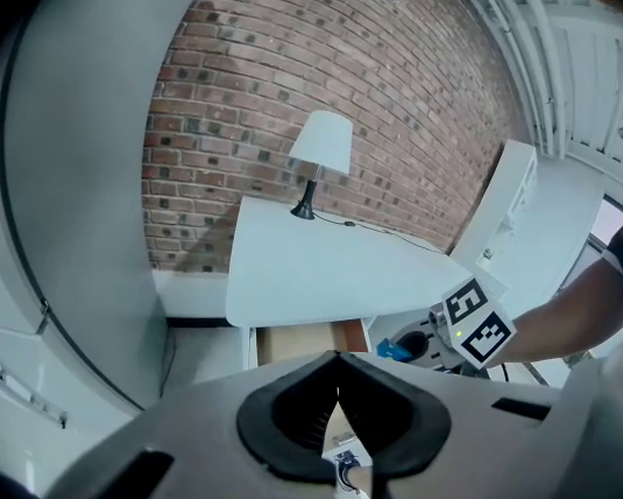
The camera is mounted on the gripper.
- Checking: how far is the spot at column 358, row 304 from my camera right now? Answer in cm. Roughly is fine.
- 31 cm
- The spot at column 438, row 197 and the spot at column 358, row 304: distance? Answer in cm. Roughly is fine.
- 121 cm
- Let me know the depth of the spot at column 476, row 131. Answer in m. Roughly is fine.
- 0.84 m
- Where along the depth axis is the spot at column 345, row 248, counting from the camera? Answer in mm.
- 531 mm
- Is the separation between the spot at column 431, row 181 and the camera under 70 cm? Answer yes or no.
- No
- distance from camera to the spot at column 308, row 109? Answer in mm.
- 603 mm
